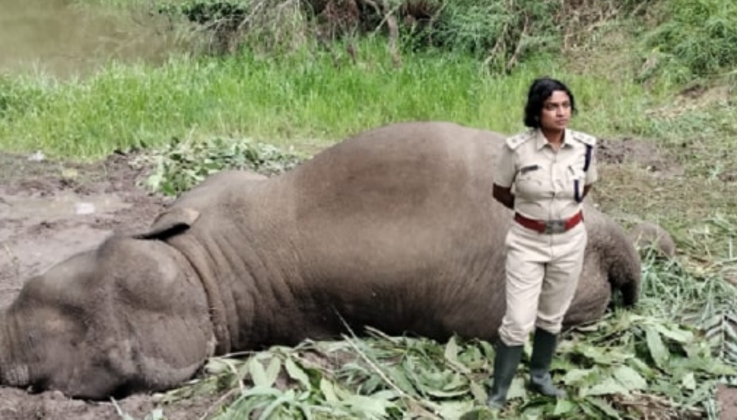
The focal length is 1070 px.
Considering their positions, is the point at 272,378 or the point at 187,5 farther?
the point at 187,5

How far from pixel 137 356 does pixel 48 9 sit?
897 inches

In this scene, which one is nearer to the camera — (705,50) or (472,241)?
(472,241)

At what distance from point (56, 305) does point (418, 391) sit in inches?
69.4

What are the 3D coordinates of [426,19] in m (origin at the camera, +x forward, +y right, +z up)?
(15.21, 0.83, 2.71)

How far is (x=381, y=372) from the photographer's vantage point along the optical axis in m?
4.69

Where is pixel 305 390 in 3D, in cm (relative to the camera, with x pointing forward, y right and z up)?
(452, -26, -75)

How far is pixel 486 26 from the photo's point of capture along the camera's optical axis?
13.7 m

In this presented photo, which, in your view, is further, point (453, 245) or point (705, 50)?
point (705, 50)

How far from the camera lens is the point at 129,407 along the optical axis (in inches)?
187

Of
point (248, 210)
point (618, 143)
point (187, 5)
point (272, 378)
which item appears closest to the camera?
point (272, 378)

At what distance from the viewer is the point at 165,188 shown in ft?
27.1

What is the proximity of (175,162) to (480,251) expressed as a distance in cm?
407

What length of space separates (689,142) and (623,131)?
2.79ft

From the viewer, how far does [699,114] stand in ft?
33.6

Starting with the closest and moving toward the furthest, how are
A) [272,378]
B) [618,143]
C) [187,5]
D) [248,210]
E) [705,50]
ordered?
[272,378] → [248,210] → [618,143] → [705,50] → [187,5]

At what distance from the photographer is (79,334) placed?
5.03 metres

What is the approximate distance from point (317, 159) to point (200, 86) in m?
7.29

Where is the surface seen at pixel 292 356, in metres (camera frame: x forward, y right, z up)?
(4.83, -0.34, -0.66)

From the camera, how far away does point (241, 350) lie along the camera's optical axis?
544cm

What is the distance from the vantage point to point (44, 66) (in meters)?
17.4

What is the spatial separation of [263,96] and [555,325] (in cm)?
755

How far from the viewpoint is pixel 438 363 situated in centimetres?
495
